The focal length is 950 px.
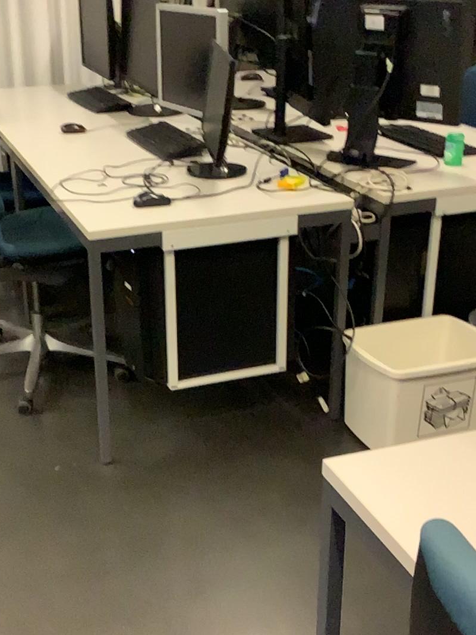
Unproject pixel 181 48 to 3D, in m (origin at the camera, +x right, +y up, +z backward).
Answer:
(-0.21, 0.99, -3.52)

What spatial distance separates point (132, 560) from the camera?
2.38 metres

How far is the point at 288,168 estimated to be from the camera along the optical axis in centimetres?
308

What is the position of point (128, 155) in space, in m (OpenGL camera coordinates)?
(-0.37, 0.55, -3.20)

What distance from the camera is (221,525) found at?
2531 millimetres

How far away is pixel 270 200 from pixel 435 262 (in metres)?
0.64

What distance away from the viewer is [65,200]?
2857mm

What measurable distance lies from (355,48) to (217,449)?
138 cm

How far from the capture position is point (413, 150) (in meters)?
3.18

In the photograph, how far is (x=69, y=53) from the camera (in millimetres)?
4851

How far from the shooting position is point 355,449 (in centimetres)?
290

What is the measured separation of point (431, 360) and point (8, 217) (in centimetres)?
142

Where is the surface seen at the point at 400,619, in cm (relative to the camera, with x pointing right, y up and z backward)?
(36, -67, -213)

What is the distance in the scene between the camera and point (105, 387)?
3.16 metres

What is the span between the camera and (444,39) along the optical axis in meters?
3.67
